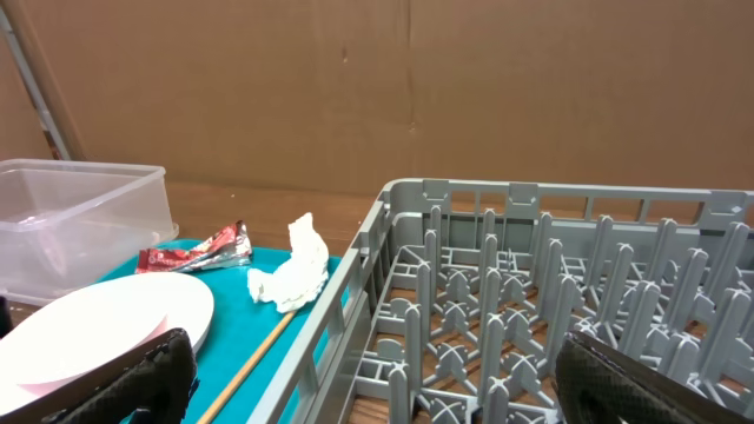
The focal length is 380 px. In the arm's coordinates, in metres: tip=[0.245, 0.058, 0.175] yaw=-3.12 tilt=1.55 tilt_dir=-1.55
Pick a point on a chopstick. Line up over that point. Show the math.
Chopstick: pixel (263, 348)
Where the gripper would land: below the image
Offset right in the image ≈ -0.108 m
Offset up in the image ≈ 0.183 m
Image right, in the arm's axes = (cos(yaw), sin(yaw)) = (cos(-3.12), sin(-3.12)) = (-1.000, -0.022)
Image up, in the arm's axes = (-sin(yaw), cos(yaw)) = (0.022, -1.000)
Move = offset right * image right + offset up * image up = -0.108 * (-1.000, -0.022) + 0.183 * (0.022, -1.000) = (0.112, -0.181) m
New position = tip + move = (0.245, 0.058) + (0.112, -0.181) = (0.357, -0.123) m
Distance to move = sqrt(0.112^2 + (-0.181)^2) = 0.213 m
Lined up to begin with (within 0.02 m)? 0.213 >= 0.02, so no
